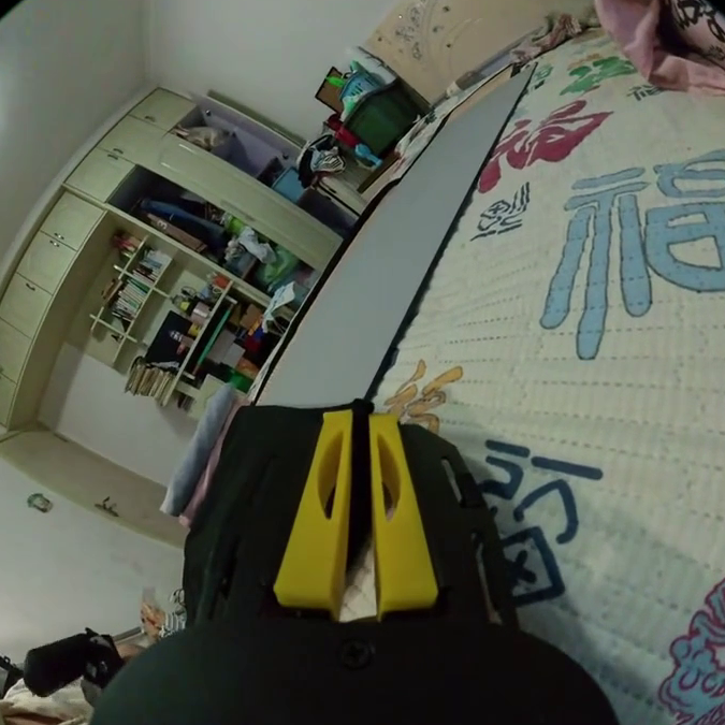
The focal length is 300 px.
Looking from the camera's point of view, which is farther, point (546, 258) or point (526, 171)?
point (526, 171)

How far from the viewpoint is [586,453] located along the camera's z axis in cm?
11.1

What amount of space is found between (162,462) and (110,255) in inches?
110.08

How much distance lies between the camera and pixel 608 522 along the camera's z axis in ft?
0.280

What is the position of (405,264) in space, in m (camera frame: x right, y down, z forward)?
(0.061, -0.143, 0.434)

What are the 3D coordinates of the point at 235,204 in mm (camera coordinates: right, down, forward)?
(-1321, -1731, 2916)

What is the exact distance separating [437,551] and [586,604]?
0.083m

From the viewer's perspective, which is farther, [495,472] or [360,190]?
[360,190]

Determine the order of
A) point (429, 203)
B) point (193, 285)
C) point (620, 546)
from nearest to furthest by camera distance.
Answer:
point (620, 546) < point (429, 203) < point (193, 285)

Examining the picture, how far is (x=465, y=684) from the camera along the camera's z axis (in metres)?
0.029

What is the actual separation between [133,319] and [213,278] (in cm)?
114.0

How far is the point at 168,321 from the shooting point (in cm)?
309.8

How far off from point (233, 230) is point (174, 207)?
746 millimetres

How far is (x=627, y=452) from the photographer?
0.313ft

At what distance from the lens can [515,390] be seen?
167 millimetres

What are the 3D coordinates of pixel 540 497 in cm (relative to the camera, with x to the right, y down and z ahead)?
(8.4, 5.9, 11.7)

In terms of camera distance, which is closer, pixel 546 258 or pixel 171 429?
pixel 546 258

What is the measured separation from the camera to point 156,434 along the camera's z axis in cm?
337.8

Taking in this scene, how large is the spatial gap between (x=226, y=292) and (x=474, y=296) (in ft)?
10.644

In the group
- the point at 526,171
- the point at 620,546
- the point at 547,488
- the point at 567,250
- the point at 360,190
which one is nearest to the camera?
the point at 620,546

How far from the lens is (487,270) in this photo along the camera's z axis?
0.264m

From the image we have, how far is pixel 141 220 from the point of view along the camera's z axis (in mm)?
2692

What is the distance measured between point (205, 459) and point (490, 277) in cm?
94.7
